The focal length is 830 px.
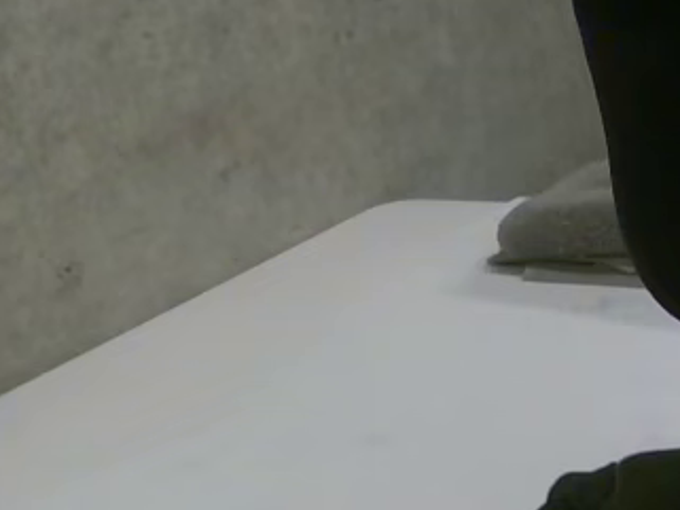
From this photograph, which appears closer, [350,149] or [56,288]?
[56,288]

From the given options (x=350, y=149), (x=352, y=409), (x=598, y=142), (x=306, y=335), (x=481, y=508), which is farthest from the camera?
(x=598, y=142)

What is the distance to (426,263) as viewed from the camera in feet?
2.581

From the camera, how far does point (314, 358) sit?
2.074ft

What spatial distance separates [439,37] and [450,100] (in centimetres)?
8.7

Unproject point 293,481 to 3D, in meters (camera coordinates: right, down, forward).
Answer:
(-0.027, 0.127, 0.476)

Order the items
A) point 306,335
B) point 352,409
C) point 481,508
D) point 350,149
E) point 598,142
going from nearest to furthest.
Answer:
point 481,508
point 352,409
point 306,335
point 350,149
point 598,142

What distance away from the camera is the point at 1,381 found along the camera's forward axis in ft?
2.266

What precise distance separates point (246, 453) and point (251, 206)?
0.412 metres

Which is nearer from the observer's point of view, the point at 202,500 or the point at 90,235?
the point at 202,500

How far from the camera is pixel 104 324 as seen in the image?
763mm

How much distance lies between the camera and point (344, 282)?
2.572 ft

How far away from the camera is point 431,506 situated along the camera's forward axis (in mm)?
432

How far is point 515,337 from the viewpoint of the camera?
23.51 inches

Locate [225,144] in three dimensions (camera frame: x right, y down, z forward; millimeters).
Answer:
(-120, -115, 854)

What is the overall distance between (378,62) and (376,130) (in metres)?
0.084

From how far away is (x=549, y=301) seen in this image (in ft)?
2.115

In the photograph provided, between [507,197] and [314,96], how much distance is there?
424 mm

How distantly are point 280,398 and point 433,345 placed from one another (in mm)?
117

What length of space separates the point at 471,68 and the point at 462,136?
0.096 metres

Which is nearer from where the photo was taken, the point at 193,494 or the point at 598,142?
the point at 193,494

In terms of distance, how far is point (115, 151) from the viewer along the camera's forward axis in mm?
757

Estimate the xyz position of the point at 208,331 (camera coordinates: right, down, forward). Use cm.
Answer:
(-11.7, 6.7, 73.4)
